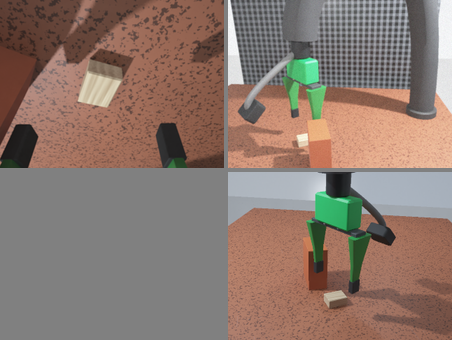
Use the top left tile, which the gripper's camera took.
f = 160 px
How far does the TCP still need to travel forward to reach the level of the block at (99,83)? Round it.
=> ~3 cm.
